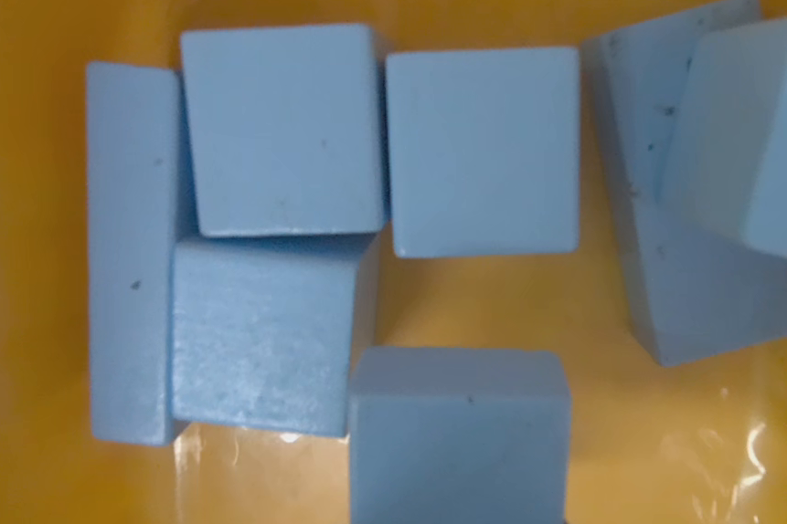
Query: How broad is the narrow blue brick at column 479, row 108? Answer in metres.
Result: roughly 0.030 m
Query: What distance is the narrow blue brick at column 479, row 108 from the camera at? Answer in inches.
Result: roughly 3.8 in
